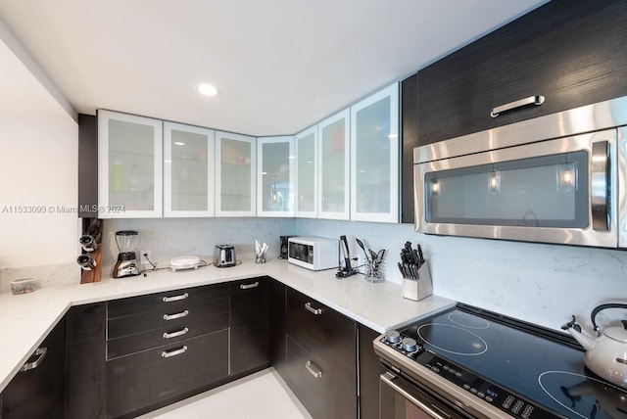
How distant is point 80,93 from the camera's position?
162 centimetres

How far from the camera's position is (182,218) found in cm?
244

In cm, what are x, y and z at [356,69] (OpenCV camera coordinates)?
(23, -77, 139)

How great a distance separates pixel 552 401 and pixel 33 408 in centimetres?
203

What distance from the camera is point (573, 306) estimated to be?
43.3 inches

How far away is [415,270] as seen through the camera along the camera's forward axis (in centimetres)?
155

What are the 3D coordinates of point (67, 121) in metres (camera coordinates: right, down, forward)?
(-1.82, -0.65, 1.87)

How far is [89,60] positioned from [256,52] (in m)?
0.85

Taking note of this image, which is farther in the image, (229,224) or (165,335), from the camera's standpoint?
(229,224)

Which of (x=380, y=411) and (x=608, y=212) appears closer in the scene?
(x=608, y=212)

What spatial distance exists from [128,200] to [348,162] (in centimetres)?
173

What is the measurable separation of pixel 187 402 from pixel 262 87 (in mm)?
2320

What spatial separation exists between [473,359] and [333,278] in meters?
1.13

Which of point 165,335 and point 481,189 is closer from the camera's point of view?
point 481,189

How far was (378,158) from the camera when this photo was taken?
1642 mm

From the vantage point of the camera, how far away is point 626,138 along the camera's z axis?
2.32 feet

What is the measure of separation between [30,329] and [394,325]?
1.73 m

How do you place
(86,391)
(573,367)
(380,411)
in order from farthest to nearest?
1. (86,391)
2. (380,411)
3. (573,367)

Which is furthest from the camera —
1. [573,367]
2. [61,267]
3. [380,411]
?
[61,267]

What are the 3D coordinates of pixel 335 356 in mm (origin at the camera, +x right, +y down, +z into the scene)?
(128, 857, 1472)

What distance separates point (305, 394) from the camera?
1.76 meters

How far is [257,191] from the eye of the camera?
257cm

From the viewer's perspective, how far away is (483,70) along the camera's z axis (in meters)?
1.05
